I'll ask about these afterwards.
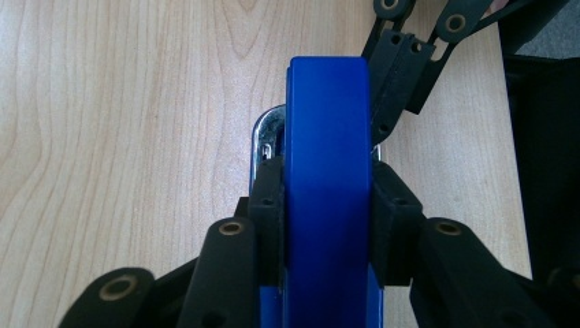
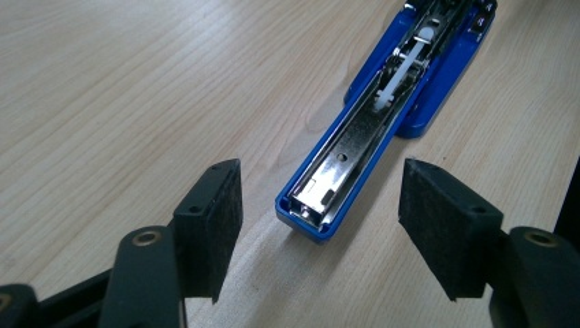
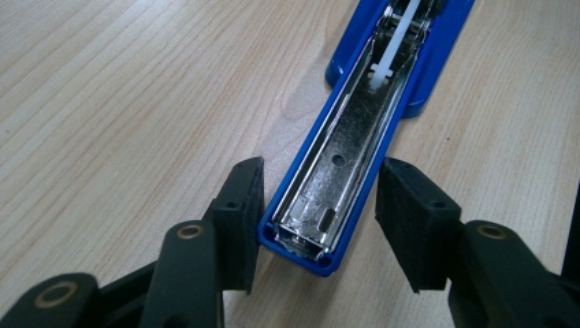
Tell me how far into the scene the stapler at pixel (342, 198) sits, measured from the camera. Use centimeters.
8 centimeters
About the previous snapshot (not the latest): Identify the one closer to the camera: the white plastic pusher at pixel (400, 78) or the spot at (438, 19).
The white plastic pusher at pixel (400, 78)
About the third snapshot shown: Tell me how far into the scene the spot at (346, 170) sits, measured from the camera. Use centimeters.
8 centimeters
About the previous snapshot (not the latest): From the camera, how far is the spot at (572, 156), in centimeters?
16 centimeters
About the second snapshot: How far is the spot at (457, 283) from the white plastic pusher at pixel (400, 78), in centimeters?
10 centimeters
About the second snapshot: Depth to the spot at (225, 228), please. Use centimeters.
8 centimeters
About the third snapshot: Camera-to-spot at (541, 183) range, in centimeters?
13 centimeters
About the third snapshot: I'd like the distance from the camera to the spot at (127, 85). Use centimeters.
14 centimeters
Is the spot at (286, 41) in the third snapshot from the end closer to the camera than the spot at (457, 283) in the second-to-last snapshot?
No
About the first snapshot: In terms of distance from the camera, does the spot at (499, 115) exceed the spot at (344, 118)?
Yes
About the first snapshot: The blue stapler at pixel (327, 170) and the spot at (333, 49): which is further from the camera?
The spot at (333, 49)
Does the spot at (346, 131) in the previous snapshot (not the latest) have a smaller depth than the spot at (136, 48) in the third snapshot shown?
Yes
